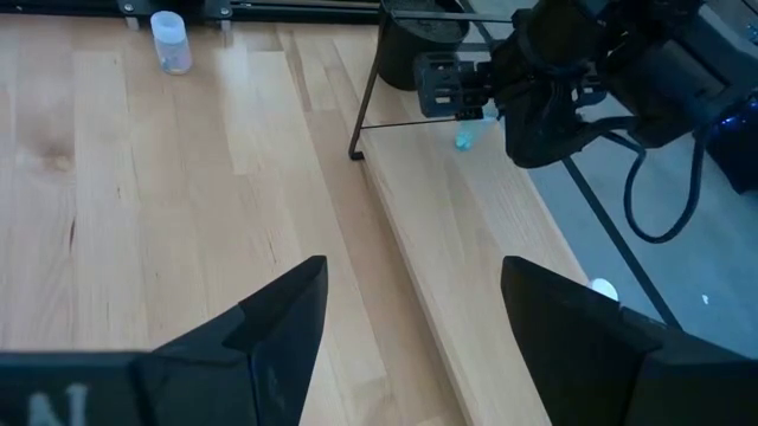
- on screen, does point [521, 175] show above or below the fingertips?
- Above.
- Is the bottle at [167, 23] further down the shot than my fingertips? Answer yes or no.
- No.
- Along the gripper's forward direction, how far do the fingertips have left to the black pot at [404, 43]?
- Around 0.418 m.
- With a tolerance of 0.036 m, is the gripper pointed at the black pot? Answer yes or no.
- No.
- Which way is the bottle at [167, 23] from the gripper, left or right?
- Left.
